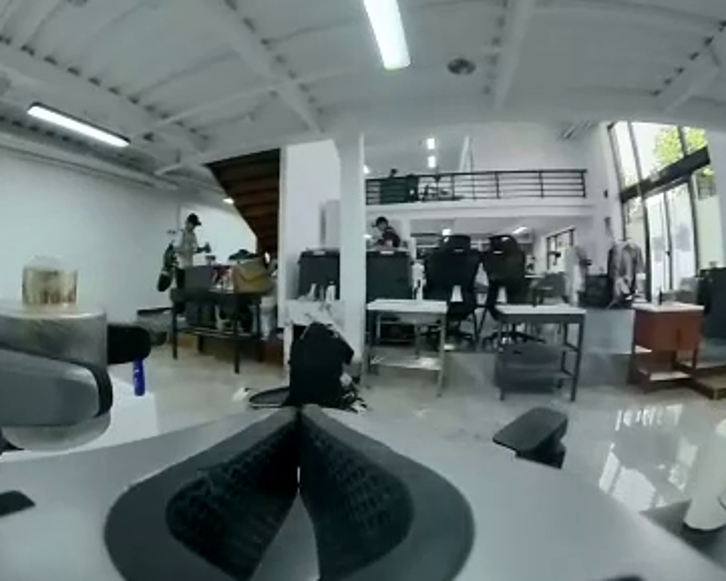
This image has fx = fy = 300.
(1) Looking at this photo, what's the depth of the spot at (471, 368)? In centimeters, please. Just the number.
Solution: 333.4
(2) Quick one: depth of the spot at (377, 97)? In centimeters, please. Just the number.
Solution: 301.5
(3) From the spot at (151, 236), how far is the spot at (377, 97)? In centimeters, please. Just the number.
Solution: 430.4
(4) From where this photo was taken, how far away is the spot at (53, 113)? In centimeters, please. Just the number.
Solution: 167.7
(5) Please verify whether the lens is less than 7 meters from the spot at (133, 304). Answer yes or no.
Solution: Yes
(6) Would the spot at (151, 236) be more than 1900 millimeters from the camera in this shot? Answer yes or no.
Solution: Yes
